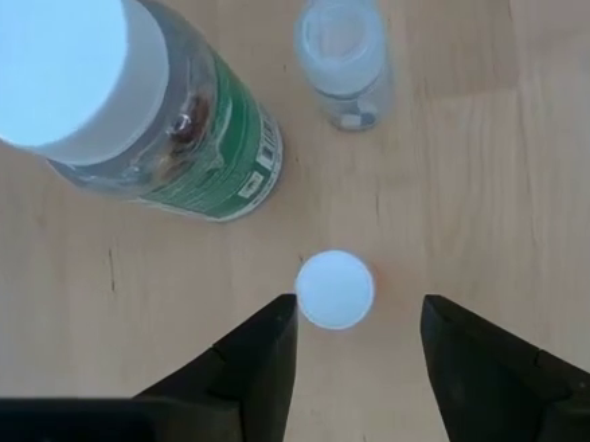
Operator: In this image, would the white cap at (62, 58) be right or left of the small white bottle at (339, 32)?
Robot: left
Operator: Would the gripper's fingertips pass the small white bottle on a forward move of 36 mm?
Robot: no
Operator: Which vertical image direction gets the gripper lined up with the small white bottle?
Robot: up
